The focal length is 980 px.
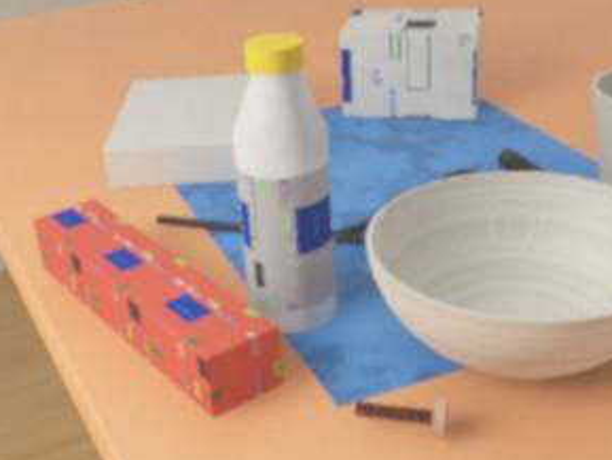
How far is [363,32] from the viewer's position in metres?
0.82

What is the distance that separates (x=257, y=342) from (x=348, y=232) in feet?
0.58

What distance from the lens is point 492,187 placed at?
584 millimetres

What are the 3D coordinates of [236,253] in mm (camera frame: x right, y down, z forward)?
(-46, 15, 644)

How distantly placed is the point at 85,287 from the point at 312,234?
0.15 m

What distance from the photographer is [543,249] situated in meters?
0.58

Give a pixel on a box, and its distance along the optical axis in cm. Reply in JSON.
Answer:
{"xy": [162, 306], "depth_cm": 51.9}

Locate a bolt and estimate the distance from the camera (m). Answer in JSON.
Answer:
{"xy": [409, 414], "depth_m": 0.467}

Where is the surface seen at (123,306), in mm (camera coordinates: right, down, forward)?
(-101, 42, 541)

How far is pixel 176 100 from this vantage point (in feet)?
2.69

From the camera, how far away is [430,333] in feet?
1.56

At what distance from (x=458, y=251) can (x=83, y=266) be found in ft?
0.73

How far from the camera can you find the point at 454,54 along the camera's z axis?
807mm

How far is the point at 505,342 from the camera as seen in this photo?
17.75 inches

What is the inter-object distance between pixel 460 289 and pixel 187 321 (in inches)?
6.56

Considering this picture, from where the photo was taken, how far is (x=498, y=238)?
1.923ft

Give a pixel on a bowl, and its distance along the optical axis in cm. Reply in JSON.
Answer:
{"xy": [528, 270], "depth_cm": 57.9}
